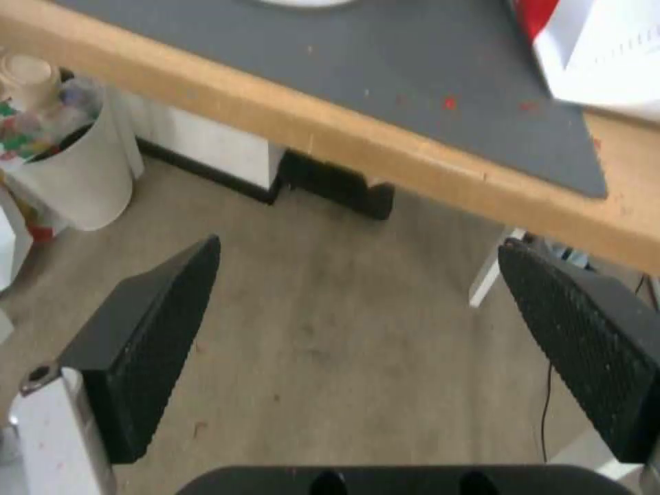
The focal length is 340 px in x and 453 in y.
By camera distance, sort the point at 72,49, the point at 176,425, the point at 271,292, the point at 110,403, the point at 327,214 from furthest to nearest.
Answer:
the point at 327,214 > the point at 271,292 > the point at 176,425 > the point at 72,49 > the point at 110,403

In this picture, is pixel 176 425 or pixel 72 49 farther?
pixel 176 425

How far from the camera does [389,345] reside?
105.6cm

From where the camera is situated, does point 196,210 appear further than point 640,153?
Yes

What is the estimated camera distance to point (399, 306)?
1137 mm

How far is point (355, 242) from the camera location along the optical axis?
1.247m

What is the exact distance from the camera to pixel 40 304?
949 millimetres

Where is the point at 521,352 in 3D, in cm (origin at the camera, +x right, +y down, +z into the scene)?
(64.3, 26.8, 112.5)

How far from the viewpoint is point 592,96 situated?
270 millimetres

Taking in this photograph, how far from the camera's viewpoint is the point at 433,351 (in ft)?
3.511

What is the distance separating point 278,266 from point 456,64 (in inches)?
35.98

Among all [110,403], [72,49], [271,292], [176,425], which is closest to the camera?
[110,403]

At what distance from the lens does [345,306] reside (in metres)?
1.101

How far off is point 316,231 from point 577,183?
1.050m

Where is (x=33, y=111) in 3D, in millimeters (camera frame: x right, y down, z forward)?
(-752, -256, 838)

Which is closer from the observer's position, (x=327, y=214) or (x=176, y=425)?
(x=176, y=425)

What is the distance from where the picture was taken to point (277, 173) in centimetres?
127.6

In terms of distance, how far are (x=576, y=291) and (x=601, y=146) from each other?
22.6 cm

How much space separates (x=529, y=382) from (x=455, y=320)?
264mm

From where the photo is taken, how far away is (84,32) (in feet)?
0.772

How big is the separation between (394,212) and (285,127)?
1170 mm

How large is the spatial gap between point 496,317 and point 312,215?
0.719 meters

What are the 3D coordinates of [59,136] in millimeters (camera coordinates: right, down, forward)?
(-683, -208, 834)
